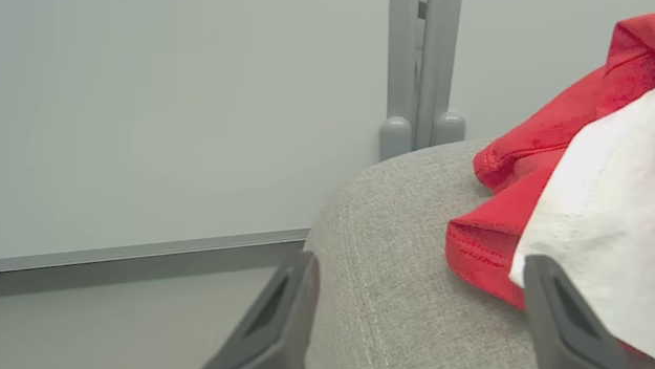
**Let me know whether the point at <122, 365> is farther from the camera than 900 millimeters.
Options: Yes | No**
No

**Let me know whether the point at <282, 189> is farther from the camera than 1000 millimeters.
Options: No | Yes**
No

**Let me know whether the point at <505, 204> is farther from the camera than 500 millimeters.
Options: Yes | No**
No

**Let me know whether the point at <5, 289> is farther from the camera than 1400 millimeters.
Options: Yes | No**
No

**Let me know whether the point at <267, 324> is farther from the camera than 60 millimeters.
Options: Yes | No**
Yes

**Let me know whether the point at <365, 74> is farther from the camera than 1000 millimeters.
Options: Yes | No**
No

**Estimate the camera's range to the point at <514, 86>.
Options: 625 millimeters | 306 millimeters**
625 millimeters

